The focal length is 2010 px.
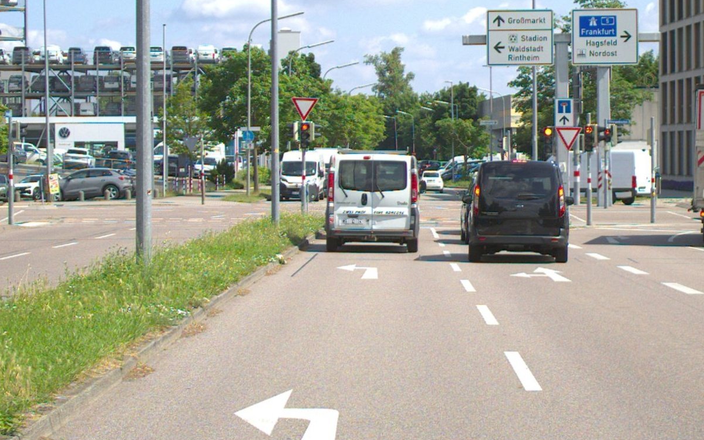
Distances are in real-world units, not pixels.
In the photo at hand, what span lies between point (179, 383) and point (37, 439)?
3.84 m

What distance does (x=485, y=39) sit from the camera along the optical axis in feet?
207

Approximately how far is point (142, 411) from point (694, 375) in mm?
4572

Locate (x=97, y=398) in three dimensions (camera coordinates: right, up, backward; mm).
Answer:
(-1621, -1129, -12856)

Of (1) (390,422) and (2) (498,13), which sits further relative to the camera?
(2) (498,13)

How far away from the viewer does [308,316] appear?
2112cm

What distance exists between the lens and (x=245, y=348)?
57.2ft

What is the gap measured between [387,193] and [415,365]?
77.3 ft

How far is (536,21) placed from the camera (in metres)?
63.0

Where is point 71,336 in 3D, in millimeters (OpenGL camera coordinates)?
(-2117, -873, -15230)

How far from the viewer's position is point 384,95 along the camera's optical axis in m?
62.6

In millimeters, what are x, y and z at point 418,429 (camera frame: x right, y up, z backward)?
(404, -1256, -12184)

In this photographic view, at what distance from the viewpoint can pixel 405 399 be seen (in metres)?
13.9

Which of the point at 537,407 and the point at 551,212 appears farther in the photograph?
the point at 551,212

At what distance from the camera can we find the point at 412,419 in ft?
41.7

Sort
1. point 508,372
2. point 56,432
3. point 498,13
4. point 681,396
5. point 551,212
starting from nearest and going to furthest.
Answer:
point 56,432
point 681,396
point 508,372
point 551,212
point 498,13

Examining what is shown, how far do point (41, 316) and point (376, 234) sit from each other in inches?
931

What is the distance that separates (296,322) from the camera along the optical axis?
20.3 m

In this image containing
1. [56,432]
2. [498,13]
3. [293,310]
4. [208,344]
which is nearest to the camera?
[56,432]

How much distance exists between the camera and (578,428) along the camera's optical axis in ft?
40.2

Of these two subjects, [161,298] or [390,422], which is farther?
[161,298]

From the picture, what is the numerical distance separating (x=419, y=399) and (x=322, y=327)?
5.76 metres

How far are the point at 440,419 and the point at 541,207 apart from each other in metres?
23.1
